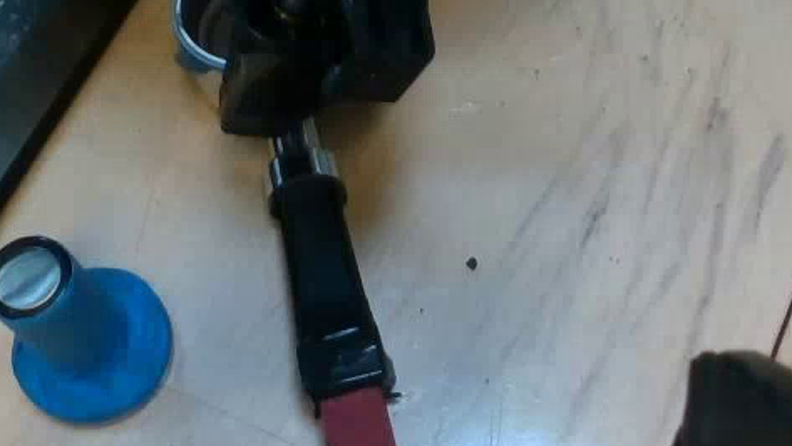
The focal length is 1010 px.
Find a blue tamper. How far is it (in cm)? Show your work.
Position in the image: (79, 331)
Opposite edges: (12, 351), (156, 294)
Span in the image = √((156 - 12)² + (351 - 294)²) = 155 px
True span ≈ 4.8 cm
Depth = focal length × true span / span in the image = 1010 × 4.8 / 155 = 31.3 cm
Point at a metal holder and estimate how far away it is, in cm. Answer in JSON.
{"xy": [327, 280], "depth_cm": 30.9}
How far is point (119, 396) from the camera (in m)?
0.316
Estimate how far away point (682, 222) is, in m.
0.331
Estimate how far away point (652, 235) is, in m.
0.330
